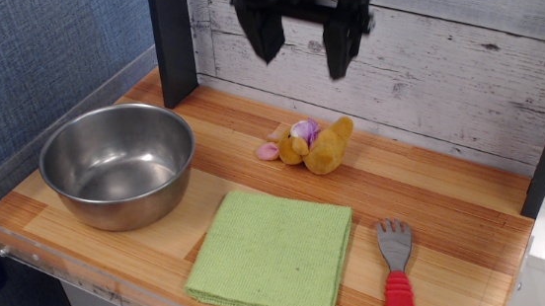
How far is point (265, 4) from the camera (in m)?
0.386
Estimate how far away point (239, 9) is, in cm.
38.7
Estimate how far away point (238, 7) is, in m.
0.386
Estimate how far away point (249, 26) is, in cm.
39.7
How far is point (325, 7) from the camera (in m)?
0.373
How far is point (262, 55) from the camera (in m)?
0.421
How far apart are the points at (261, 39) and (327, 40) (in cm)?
5.5
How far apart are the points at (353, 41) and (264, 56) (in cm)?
6.5
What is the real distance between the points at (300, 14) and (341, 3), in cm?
2.9
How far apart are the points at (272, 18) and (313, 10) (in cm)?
4.6
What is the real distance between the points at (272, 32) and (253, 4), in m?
0.035
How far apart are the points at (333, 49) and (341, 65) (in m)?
0.014
